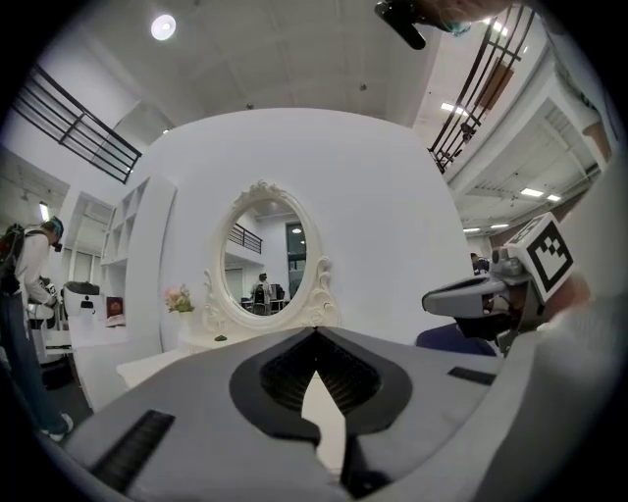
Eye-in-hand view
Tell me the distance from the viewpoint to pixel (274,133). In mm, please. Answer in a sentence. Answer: In this image, the depth of pixel (274,133) is roughly 893 millimetres.
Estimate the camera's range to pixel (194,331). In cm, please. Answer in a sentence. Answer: The distance between the lens and pixel (194,331) is 56.2 centimetres.
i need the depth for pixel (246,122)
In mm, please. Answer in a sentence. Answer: The range from the camera to pixel (246,122) is 1003 millimetres.
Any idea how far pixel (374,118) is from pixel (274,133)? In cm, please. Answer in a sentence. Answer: Pixel (374,118) and pixel (274,133) are 75.0 centimetres apart.
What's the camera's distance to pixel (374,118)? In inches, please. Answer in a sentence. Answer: The distance from the camera to pixel (374,118) is 32.9 inches.
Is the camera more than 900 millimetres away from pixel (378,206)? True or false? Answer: false
